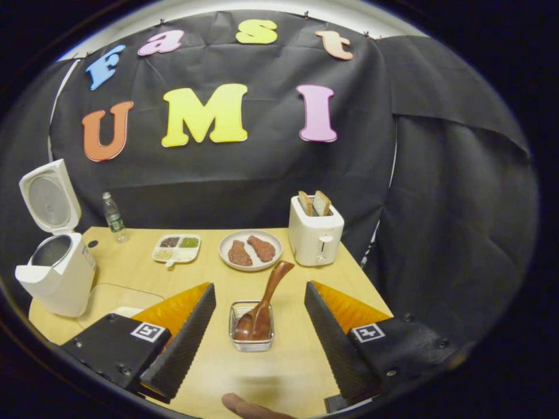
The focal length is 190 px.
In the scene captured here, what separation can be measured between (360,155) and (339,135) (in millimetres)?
151

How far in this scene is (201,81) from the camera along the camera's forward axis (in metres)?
0.577

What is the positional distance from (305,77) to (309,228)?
0.777m

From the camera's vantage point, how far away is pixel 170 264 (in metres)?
0.462

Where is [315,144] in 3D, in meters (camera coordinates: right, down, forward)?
(0.161, -0.319, 0.762)

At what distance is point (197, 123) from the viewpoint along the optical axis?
2.120 feet

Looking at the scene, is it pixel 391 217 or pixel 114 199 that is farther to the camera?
pixel 391 217

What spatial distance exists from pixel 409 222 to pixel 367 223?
0.261 metres

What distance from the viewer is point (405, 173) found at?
0.772 m

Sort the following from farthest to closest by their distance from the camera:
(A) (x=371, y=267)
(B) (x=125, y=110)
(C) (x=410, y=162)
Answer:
(A) (x=371, y=267) > (C) (x=410, y=162) > (B) (x=125, y=110)

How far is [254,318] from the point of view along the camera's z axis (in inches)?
10.22

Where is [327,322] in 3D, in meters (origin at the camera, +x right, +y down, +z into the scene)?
(0.030, 0.074, 0.089)

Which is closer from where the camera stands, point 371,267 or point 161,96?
point 161,96

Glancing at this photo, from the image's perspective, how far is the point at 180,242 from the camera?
1.909 ft

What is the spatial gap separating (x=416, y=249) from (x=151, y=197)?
49.60 inches

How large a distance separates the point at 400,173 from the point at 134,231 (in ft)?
4.252

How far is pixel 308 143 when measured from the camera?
0.756m

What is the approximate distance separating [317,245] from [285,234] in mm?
224

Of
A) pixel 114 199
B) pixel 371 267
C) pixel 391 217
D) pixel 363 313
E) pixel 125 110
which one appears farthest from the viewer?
pixel 371 267

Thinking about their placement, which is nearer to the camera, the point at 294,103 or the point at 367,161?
the point at 294,103

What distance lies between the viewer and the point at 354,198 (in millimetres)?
893

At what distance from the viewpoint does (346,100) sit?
0.708 m

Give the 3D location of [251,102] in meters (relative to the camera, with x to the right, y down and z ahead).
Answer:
(-0.105, -0.516, 0.663)
